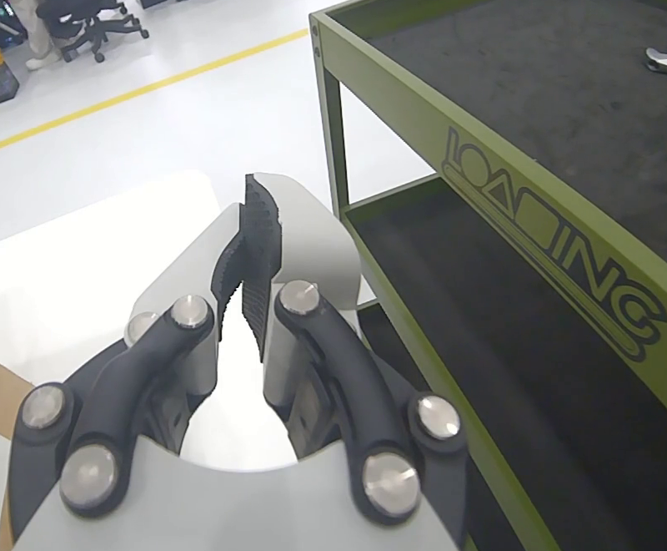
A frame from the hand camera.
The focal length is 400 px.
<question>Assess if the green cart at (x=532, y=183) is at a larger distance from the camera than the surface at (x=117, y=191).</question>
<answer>No</answer>
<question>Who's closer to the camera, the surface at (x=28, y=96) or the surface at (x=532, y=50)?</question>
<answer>surface at (x=532, y=50)</answer>
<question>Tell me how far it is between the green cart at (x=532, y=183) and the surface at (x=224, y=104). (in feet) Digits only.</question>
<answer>5.5</answer>
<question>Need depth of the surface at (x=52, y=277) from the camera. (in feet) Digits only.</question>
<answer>1.4</answer>
